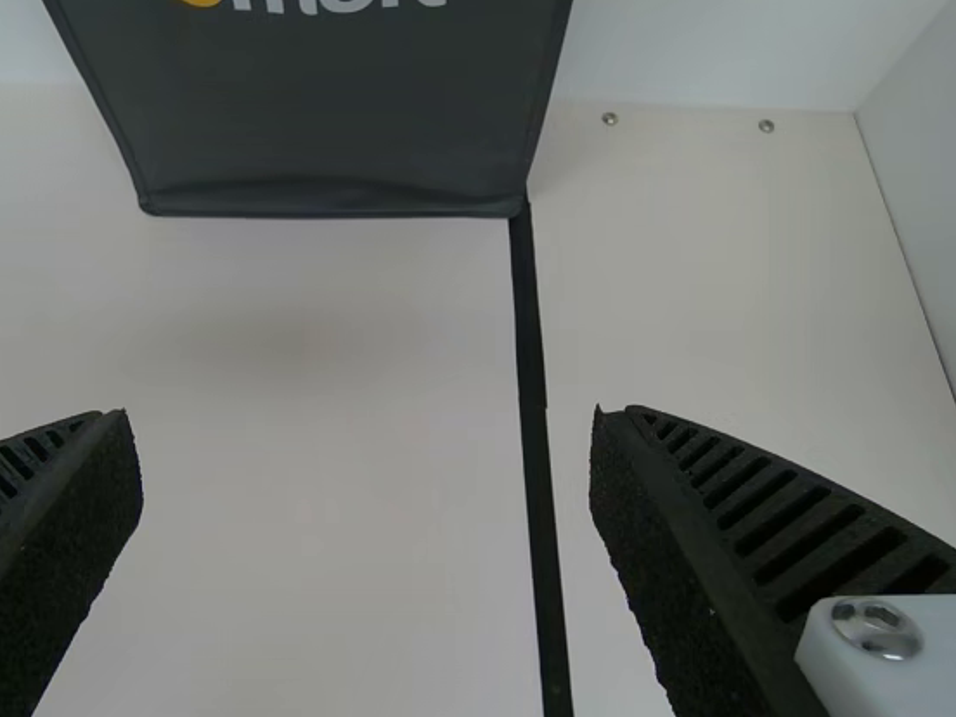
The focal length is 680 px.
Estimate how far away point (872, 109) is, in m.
0.584
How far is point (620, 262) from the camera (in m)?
0.525
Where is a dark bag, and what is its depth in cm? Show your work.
Location: (260, 90)
Opposite edges: (92, 92), (548, 92)
Size in the image = 548 − 92 = 456 px
Real size ≈ 28.9 cm
Distance from the camera = focal length × real size ÷ size in the image = 680 × 28.9 ÷ 456 = 43.1 cm
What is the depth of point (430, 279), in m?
0.511
